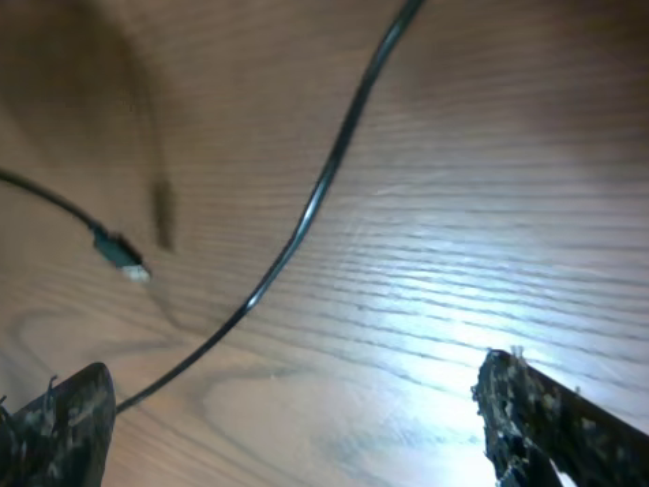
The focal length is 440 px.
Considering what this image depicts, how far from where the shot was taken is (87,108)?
23.0 cm

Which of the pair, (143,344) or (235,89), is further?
(143,344)

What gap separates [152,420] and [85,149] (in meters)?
0.184

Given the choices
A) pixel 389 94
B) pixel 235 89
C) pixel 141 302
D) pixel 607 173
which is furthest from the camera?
pixel 141 302

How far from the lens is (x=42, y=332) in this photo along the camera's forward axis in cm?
33.0

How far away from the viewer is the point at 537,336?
0.161 m

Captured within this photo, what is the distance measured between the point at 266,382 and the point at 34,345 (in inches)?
9.37

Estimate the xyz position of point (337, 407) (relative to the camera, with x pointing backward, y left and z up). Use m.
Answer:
(-0.212, -0.006, -0.078)

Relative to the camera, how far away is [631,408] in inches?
6.07

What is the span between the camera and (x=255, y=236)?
0.204 metres

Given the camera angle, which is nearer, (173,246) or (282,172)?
(282,172)

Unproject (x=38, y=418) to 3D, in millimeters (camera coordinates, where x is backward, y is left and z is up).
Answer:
(-73, 50, -31)

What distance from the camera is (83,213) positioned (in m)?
0.260

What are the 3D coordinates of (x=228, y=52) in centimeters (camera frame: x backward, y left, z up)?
(-18.2, 4.0, 8.0)

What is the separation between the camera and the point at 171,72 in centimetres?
19.8

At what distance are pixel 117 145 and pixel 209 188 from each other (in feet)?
0.212

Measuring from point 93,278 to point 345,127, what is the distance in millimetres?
203

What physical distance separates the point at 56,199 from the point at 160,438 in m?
0.175

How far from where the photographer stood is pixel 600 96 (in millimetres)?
132

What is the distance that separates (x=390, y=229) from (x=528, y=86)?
0.216 ft

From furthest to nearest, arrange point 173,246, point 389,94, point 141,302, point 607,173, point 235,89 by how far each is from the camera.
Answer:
point 141,302 → point 173,246 → point 235,89 → point 389,94 → point 607,173

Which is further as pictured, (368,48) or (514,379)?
(368,48)

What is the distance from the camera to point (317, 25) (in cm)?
16.2
